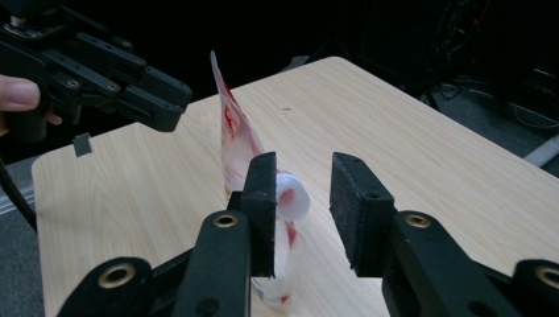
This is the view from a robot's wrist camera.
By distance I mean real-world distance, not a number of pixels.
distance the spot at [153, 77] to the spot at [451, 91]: 180.6 centimeters
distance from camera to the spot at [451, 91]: 163.3 centimeters
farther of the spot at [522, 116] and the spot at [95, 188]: The spot at [522, 116]
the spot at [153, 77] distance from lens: 22.7 centimeters
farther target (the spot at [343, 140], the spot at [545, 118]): The spot at [545, 118]
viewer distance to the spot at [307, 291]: 28.5 centimeters
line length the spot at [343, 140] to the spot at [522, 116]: 153.8 centimeters
